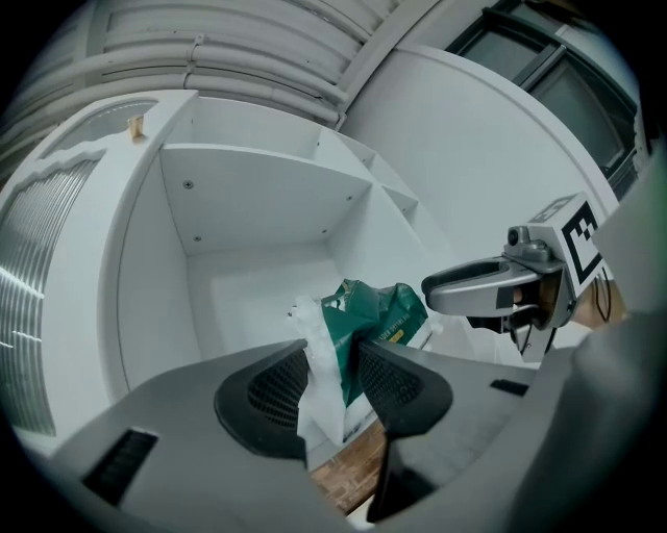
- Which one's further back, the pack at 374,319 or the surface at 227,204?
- The surface at 227,204 is the farther one.
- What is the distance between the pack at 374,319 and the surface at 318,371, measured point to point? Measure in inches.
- My estimate is 1.9 in.
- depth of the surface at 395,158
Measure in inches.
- That's 32.7 in.
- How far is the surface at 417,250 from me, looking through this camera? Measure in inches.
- The camera is 11.8 in from the surface at 417,250.
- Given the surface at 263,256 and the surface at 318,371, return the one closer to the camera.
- That's the surface at 318,371.
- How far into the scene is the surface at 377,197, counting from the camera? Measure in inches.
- 13.3 in.
